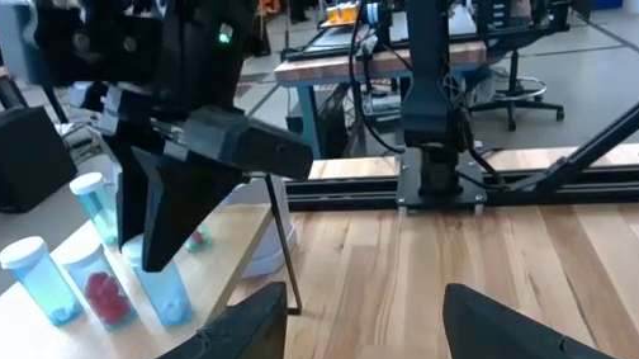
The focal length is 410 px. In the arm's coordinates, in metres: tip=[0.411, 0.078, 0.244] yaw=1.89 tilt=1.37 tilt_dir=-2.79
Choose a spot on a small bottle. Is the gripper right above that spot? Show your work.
Small bottle: pixel (24, 259)
Going straight down, the gripper lands: below the image
Error right in the image: about -0.220 m
Error up in the image: about 0.128 m
Image right, in the arm's axes = (cos(yaw), sin(yaw)) = (cos(1.89), sin(1.89)) = (-0.314, 0.949)
Image up, in the arm's axes = (-sin(yaw), cos(yaw)) = (-0.949, -0.314)
Move = error right * image right + error up * image up = -0.220 * (-0.314, 0.949) + 0.128 * (-0.949, -0.314) = (-0.052, -0.249) m
Goal = tip + move = (0.411, 0.078) + (-0.052, -0.249) = (0.359, -0.171) m
Length of the move = sqrt((-0.052)^2 + (-0.249)^2) = 0.254 m
Lined up (within 0.02 m)? 0.254 >= 0.02, so no
